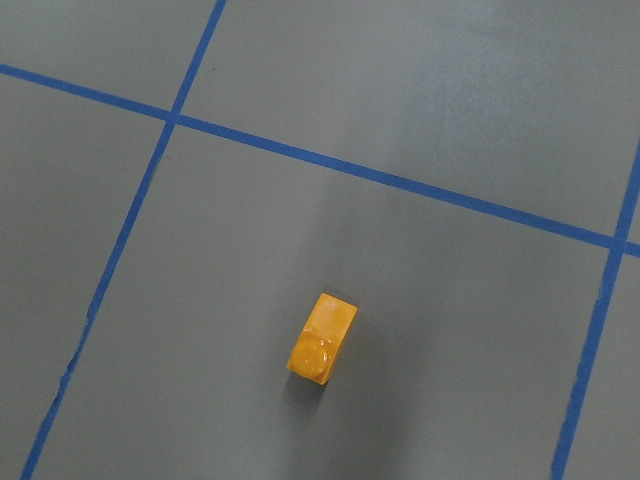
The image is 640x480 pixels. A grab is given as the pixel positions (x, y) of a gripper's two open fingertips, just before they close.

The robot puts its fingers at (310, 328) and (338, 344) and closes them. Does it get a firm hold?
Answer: No

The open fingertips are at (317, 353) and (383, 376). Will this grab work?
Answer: No

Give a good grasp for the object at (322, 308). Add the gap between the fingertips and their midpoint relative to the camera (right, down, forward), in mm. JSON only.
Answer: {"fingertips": [[294, 322], [355, 350]], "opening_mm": 53, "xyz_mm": [2, 77, 361]}

